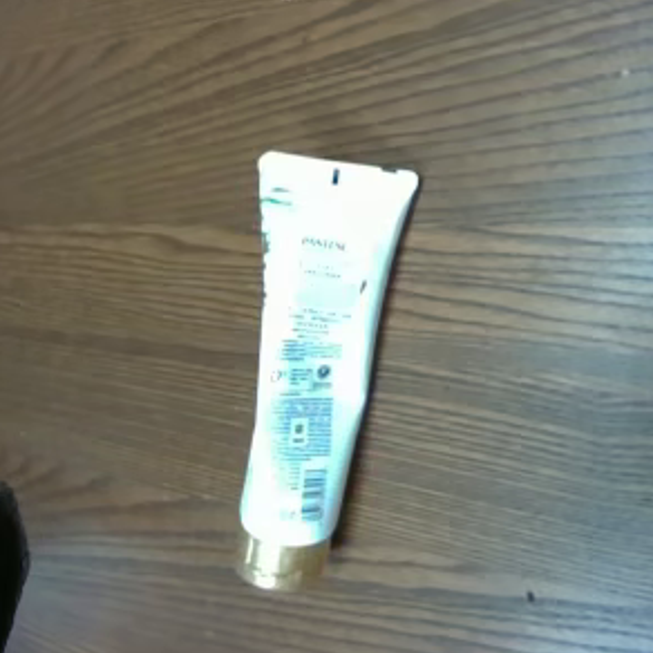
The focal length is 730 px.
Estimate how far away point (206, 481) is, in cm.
43.4
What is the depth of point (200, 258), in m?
0.43
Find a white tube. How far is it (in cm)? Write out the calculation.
Pixel: (336, 204)
Opposite edges: (280, 589), (340, 164)
Span in the image = sqrt((340 - 280)**2 + (589 - 164)**2) = 429 px
Real span ~ 21.0 cm
Depth = focal length * real span / span in the image = 730 * 21.0 / 429 = 35.7 cm
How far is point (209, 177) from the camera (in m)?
0.43
